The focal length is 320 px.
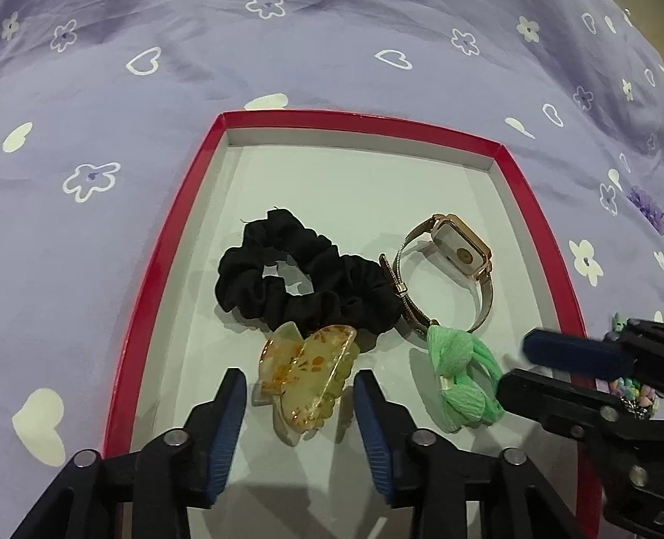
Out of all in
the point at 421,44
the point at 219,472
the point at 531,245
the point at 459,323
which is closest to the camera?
the point at 219,472

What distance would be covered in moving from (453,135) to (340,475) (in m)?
0.223

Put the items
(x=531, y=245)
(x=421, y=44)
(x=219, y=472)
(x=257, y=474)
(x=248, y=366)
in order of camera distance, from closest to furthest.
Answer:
(x=219, y=472) < (x=257, y=474) < (x=248, y=366) < (x=531, y=245) < (x=421, y=44)

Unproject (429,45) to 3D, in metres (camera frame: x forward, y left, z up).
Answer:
(0.289, -0.119, 0.260)

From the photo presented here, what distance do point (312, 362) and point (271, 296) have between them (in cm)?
3.4

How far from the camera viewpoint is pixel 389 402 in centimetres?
9.5

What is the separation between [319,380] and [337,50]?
0.957ft

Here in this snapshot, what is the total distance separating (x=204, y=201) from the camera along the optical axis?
17.0cm

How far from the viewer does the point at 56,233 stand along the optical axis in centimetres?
13.5

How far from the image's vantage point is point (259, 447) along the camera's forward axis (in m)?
0.111

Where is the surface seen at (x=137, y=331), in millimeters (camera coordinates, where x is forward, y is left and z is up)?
(109, 78, -24)

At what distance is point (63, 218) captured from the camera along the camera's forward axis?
14.1cm

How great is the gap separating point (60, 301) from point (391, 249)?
181 mm

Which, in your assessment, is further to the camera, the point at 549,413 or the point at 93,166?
the point at 93,166

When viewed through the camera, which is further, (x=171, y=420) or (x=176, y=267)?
(x=176, y=267)

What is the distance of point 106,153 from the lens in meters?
0.171

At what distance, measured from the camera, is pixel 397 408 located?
0.093 meters

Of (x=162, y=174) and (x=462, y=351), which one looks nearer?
(x=462, y=351)

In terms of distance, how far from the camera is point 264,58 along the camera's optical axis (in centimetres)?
23.7

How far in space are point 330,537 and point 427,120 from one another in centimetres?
28.2

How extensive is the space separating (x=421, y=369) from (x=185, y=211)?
0.142 meters

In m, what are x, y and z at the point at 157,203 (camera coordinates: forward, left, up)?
(0.160, 0.098, 0.040)

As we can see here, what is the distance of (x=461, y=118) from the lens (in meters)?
0.244
